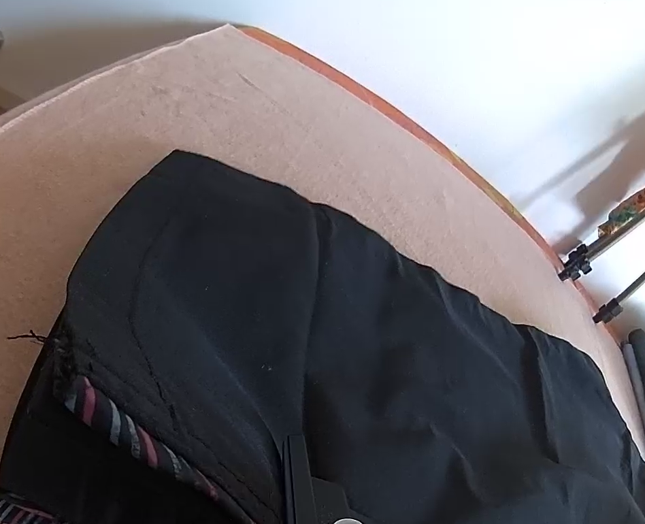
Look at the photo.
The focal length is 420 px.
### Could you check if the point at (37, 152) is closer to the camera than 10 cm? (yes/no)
No.

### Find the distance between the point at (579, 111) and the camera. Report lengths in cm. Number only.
48.0

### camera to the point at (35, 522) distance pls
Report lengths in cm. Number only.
7.4

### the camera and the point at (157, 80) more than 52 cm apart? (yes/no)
No.

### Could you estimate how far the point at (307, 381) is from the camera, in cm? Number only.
15.0

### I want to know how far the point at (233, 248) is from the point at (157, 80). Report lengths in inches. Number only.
6.5

